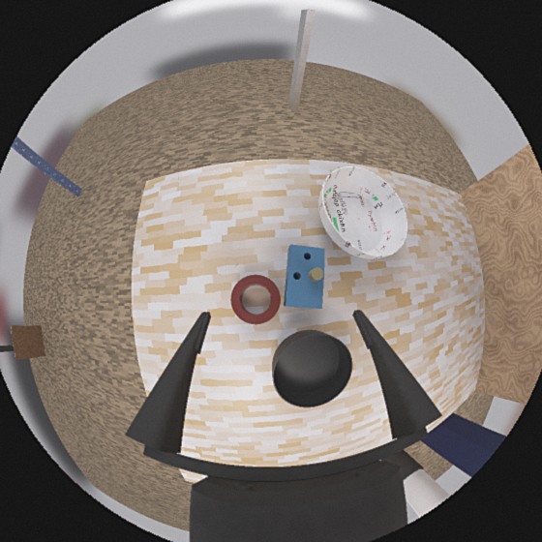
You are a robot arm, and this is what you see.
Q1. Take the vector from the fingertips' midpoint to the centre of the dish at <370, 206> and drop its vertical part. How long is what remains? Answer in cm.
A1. 15.2 centimeters.

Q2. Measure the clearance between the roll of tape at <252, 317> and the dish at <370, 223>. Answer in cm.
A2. 7.9 centimeters.

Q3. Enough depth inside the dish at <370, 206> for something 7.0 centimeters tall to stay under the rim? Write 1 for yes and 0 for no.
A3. 0

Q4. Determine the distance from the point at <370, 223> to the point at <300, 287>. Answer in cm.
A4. 13.6 centimeters.

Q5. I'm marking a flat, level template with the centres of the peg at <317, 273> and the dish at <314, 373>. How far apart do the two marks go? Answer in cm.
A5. 10.0 centimeters.

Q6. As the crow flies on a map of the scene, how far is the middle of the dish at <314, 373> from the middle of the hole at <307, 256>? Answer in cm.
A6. 12.0 centimeters.

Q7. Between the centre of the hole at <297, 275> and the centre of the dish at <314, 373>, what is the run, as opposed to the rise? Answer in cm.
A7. 10.1 centimeters.

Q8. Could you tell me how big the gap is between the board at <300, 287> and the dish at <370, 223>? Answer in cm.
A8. 1.4 centimeters.

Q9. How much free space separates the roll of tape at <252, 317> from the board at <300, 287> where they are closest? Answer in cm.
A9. 0.5 centimeters.

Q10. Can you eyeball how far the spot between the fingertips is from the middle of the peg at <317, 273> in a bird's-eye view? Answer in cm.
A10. 5.2 centimeters.

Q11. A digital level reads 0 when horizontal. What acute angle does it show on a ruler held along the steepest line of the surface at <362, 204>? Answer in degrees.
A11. 0 degrees.

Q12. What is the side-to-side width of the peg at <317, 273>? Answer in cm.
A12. 1.2 centimeters.

